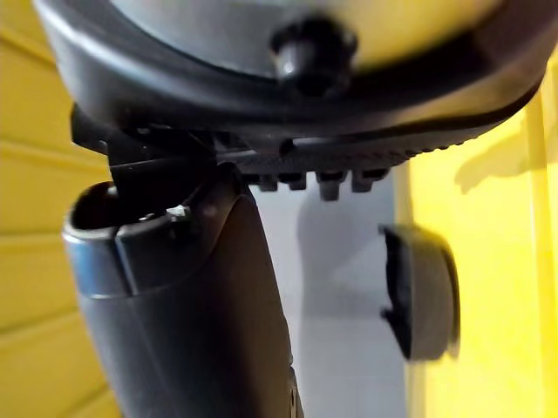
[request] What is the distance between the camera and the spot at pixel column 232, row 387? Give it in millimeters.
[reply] about 66 mm
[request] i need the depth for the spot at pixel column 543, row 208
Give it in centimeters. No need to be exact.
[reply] about 12 cm
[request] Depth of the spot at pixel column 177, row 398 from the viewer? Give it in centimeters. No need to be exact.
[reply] about 6 cm
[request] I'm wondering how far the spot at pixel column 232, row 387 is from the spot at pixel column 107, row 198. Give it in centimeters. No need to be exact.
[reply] about 6 cm
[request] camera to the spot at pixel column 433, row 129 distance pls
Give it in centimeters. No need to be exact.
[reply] about 6 cm
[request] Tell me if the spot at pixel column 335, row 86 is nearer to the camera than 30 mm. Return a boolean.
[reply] false
